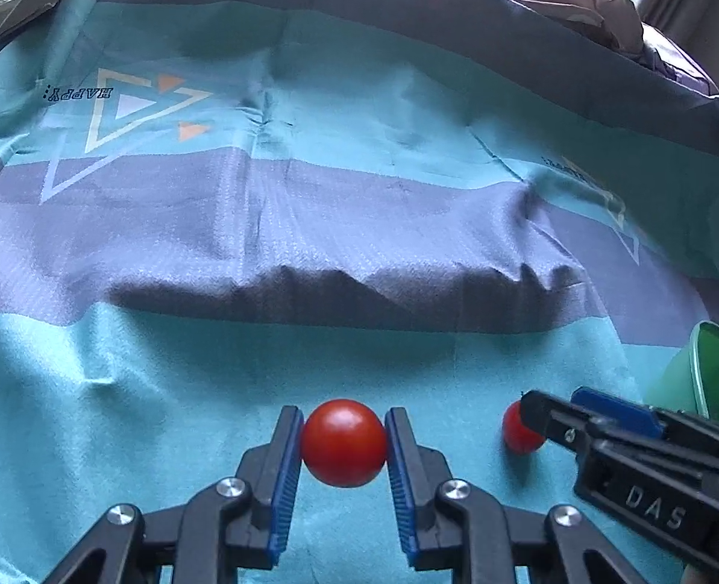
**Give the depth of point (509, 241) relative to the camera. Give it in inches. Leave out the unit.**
9

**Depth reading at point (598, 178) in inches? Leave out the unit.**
19

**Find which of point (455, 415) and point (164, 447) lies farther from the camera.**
point (455, 415)

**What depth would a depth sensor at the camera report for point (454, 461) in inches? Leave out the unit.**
7

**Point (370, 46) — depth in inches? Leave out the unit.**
15

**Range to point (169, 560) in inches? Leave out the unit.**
2

